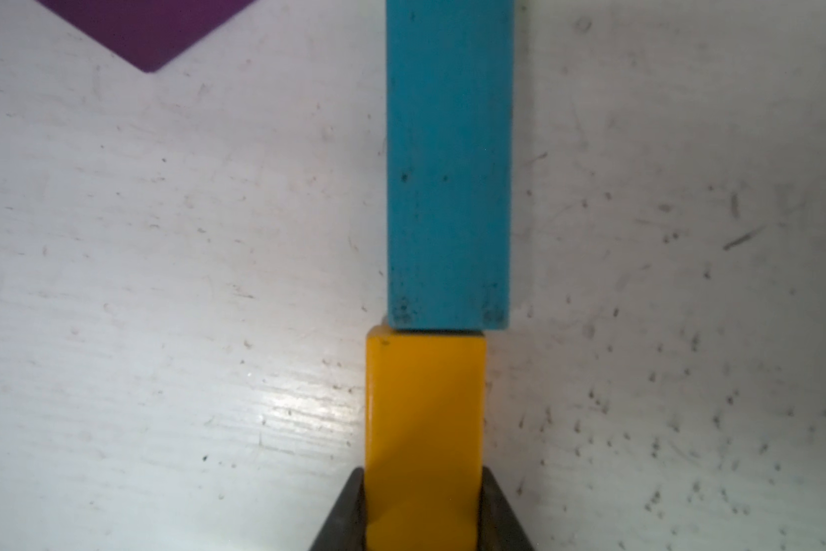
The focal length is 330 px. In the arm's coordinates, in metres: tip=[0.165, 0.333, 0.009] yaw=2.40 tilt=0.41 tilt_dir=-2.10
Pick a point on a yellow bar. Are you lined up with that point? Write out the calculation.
Yellow bar: at (424, 403)
Going straight down, the gripper lands at: (422, 485)
Offset right in the image ≈ 0.001 m
Offset up in the image ≈ 0.027 m
Image right, in the arm's axes = (cos(yaw), sin(yaw)) = (cos(2.40), sin(2.40)) = (-0.737, 0.675)
Image up, in the arm's axes = (-sin(yaw), cos(yaw)) = (-0.675, -0.737)
Move = offset right × image right + offset up × image up = 0.001 × (-0.737, 0.675) + 0.027 × (-0.675, -0.737) = (-0.019, -0.019) m
Target = tip + move = (0.165, 0.333) + (-0.019, -0.019) = (0.146, 0.314) m
Distance to move = √((-0.019)² + (-0.019)²) = 0.027 m
Lined up (within 0.02 m)? 0.027 ≥ 0.02, so no
